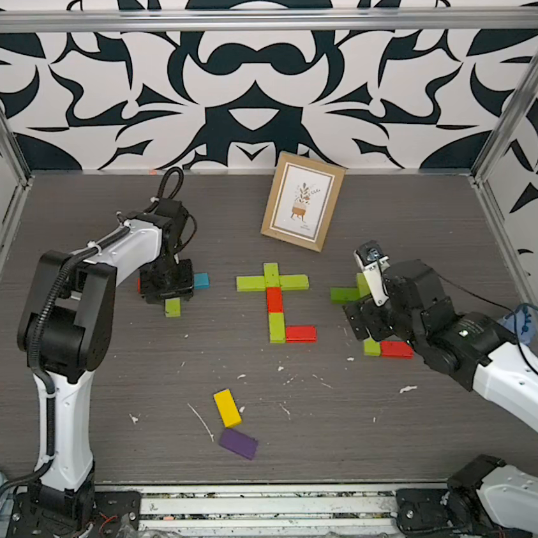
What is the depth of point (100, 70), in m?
1.045
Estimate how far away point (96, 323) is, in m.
0.550
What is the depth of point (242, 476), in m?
0.800
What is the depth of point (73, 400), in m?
0.585
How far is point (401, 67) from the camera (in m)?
1.047
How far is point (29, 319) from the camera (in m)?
0.560
